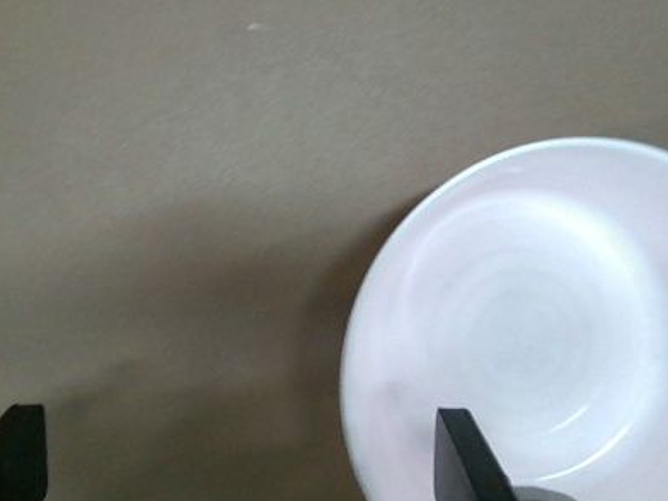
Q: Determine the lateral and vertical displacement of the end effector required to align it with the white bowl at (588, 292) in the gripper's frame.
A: Right 104 millimetres and up 21 millimetres.
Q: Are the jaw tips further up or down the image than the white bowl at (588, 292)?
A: Down.
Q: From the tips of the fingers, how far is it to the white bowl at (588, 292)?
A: 114 millimetres.
